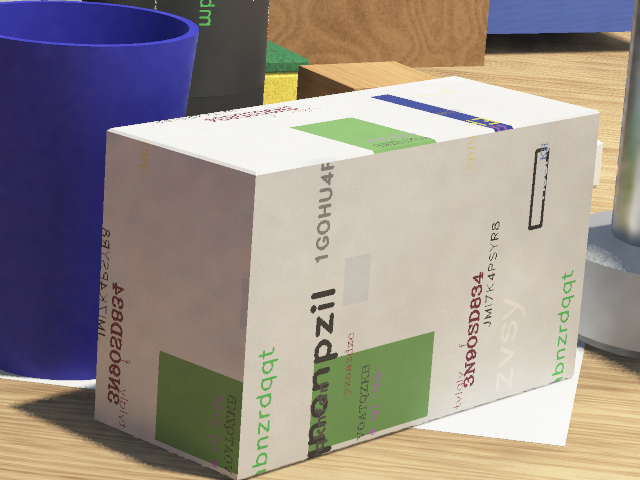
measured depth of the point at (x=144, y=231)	26.5in
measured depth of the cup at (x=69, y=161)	27.9in
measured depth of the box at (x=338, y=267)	26.4in
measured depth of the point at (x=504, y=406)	29.1in
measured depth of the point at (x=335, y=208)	26.1in
